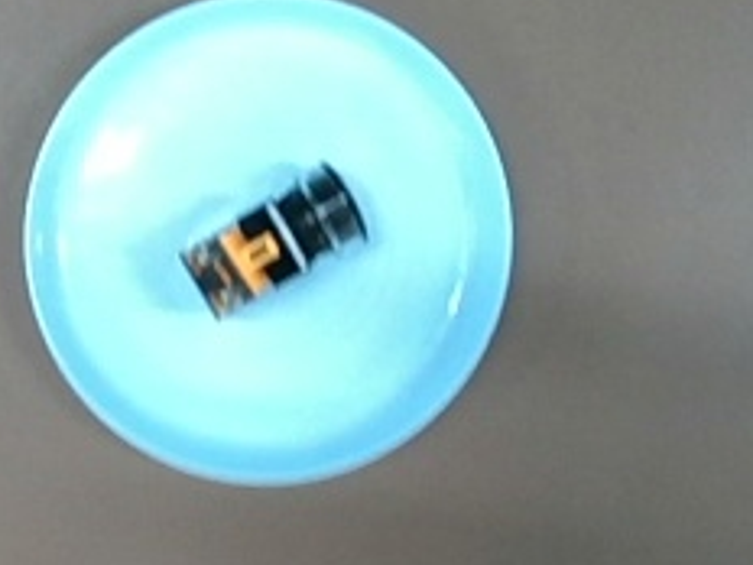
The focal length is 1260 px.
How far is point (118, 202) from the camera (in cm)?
49.2
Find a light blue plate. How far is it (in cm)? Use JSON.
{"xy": [121, 319], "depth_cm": 49.7}
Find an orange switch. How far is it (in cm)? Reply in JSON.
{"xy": [274, 241], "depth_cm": 46.2}
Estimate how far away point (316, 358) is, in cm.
50.3
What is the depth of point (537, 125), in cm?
49.4
